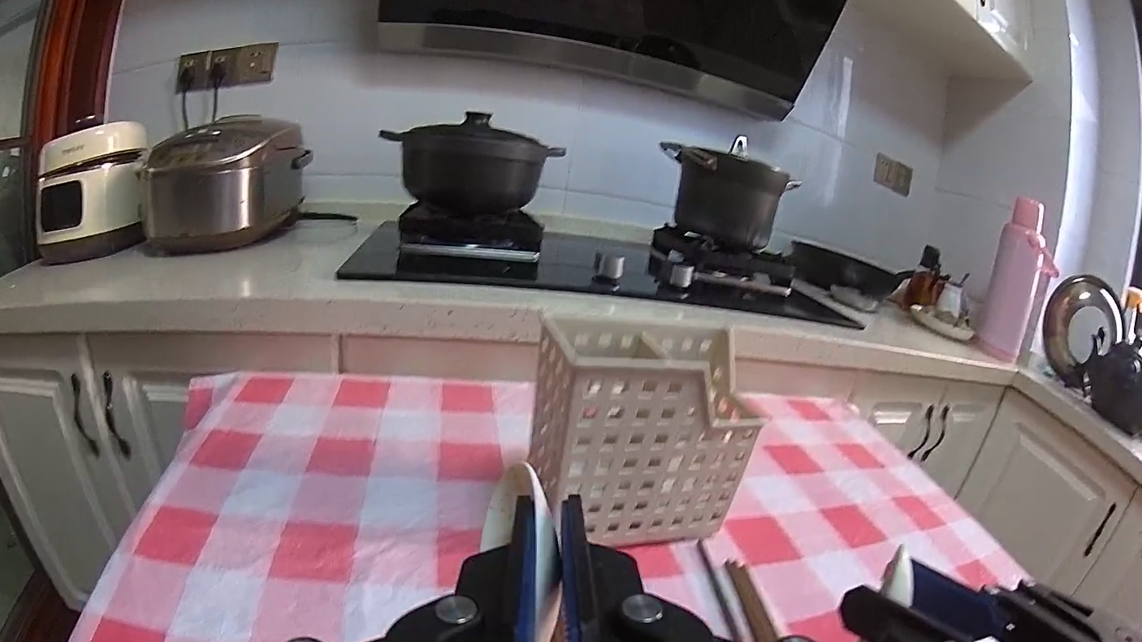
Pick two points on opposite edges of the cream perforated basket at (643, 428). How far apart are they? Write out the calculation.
Real span ≈ 15.6 cm
Opposite edges: (637, 542), (654, 326)
Span in pixels = √((654 − 637)² + (542 − 326)²) = 217 px
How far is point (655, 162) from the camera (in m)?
1.05
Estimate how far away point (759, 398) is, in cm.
62.9
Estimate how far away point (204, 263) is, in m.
0.57
